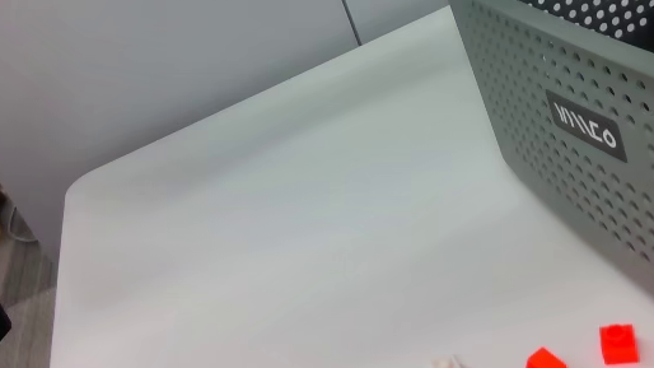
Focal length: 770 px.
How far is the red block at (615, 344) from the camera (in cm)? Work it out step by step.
True size: about 1.5 cm
Edge pixels: (602, 345), (636, 343)
Size in the image = sqrt((636 - 602)^2 + (345 - 343)^2) = 34 px
Depth = focal length * true size / size in the image = 770 * 1.5 / 34 = 34.0 cm
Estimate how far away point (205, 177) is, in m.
0.659
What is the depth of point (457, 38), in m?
0.716
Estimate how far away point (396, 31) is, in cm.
77.9
